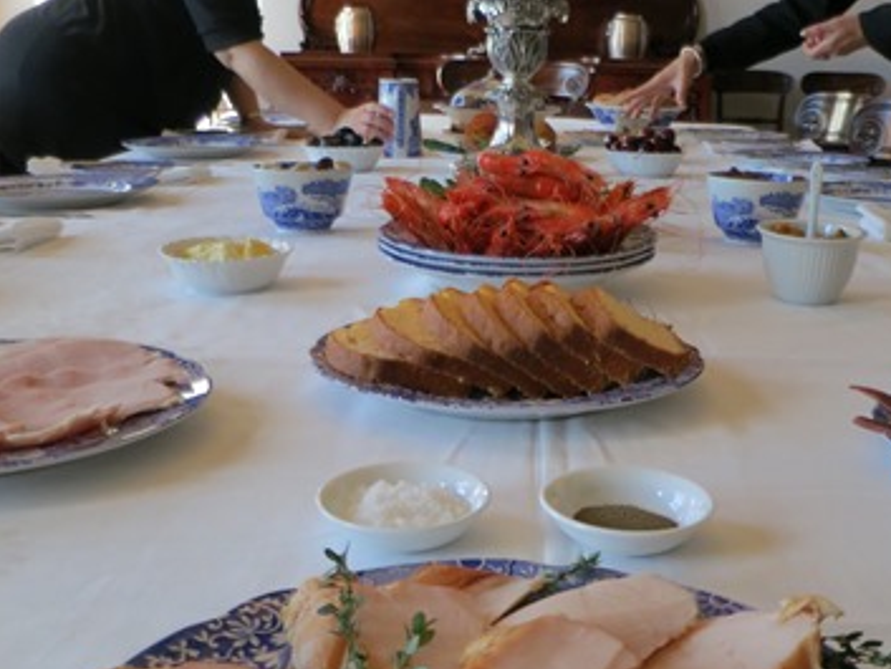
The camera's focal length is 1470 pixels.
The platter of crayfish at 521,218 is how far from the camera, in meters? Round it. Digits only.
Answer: 1.36
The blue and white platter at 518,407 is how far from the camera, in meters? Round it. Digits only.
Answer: 1.05
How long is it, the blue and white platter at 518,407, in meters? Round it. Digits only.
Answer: 0.27
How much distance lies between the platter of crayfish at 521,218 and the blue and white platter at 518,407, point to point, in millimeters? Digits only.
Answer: 352
